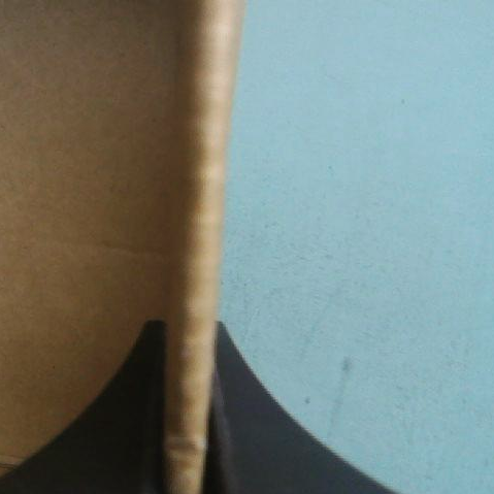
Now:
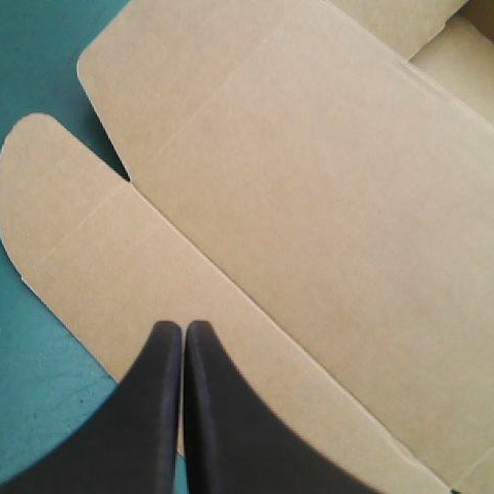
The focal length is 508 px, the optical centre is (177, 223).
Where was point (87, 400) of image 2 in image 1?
out of view
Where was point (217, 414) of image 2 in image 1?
on the gripper
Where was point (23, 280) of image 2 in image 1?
out of view
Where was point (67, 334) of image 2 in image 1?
out of view
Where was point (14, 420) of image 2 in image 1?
out of view
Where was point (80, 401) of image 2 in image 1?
out of view
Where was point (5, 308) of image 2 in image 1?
out of view
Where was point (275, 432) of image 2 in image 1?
on the gripper
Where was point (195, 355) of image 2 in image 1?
on the gripper
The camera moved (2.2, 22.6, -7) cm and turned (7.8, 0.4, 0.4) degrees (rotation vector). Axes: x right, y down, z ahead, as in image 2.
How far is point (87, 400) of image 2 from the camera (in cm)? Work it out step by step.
In image 1: out of view, so can't triangulate
Estimated depth ≈ 32.0 cm
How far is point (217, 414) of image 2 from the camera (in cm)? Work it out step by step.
In image 1: it moves with the camera, so can't triangulate
Estimated depth ≈ 8.0 cm
